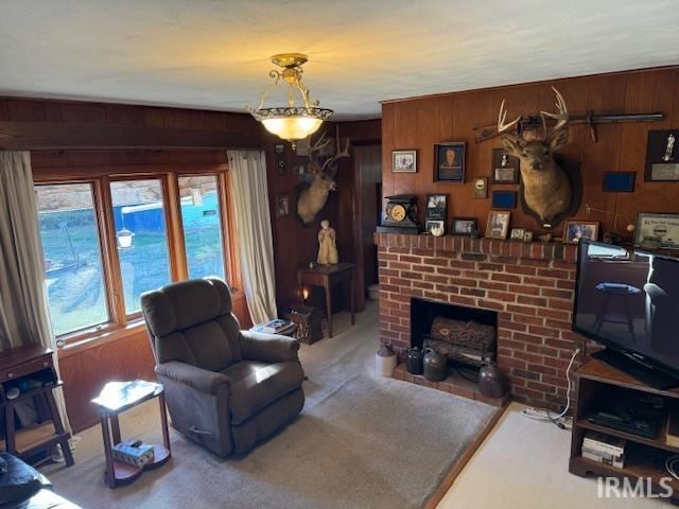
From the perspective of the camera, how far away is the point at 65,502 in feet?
7.20

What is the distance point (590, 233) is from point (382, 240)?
5.35 feet

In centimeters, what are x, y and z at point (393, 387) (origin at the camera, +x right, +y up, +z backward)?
(46, -114, -392)

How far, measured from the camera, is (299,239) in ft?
17.5

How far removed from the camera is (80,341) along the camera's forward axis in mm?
3518

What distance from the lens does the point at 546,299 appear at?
3354mm

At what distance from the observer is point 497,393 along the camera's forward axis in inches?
139

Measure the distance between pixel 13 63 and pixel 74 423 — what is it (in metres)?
2.62

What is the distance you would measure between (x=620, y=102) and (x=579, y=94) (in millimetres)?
248

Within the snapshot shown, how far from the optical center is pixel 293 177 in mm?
5191

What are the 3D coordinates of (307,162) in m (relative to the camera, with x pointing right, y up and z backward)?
(-0.38, 1.07, -5.32)

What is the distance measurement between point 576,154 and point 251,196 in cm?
294

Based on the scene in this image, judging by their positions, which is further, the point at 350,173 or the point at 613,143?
the point at 350,173

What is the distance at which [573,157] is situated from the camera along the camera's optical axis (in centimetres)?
317

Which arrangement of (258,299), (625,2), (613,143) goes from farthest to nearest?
(258,299)
(613,143)
(625,2)

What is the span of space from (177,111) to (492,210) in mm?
2739

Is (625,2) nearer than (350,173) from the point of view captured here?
Yes

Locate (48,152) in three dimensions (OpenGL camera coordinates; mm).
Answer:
(-2057, 723, -3229)

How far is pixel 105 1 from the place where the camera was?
1345mm

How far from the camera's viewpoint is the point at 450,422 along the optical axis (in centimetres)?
336

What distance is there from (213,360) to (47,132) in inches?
76.9

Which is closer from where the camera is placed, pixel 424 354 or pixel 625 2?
pixel 625 2

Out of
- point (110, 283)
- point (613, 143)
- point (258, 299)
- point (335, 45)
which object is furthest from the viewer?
point (258, 299)
